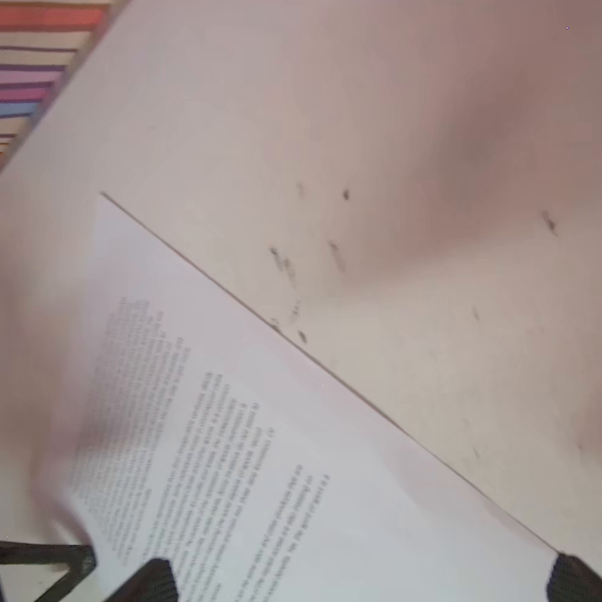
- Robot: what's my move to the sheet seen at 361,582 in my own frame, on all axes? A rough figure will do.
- 0 cm to the right; 6 cm down; 4 cm forward
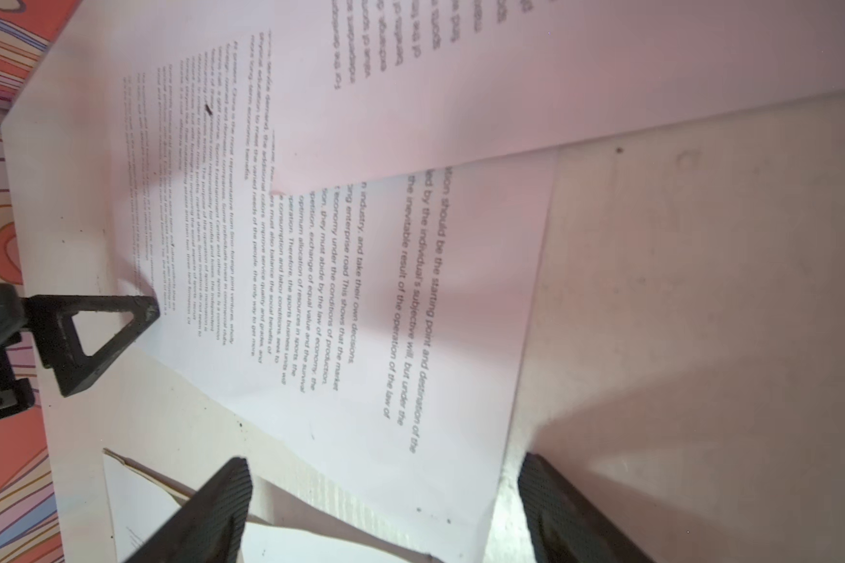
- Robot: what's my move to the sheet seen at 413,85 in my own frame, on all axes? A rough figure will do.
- 1 cm to the right; 10 cm up; 6 cm forward
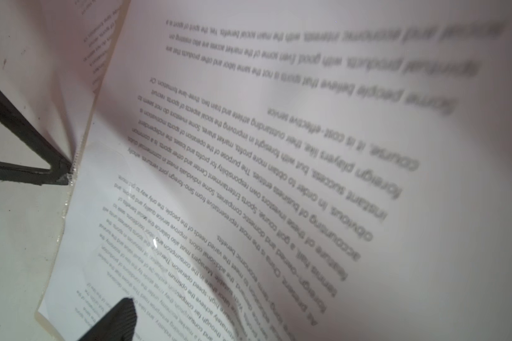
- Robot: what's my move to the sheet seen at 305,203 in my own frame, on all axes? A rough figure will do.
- 4 cm to the right; 4 cm up; 2 cm forward
